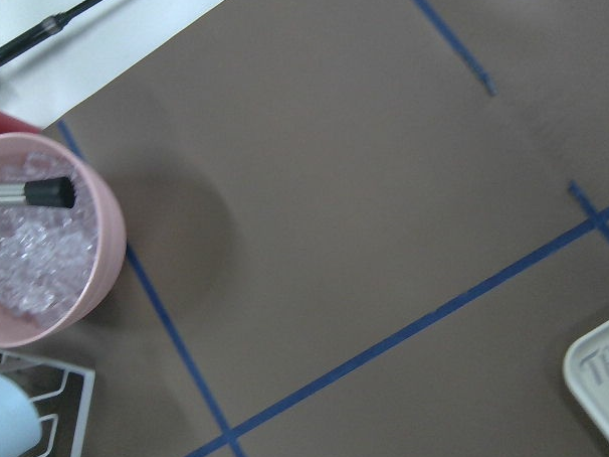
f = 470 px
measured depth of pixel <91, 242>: 0.44m
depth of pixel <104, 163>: 0.52m
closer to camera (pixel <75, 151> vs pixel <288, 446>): pixel <288, 446>
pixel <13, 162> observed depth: 0.46m
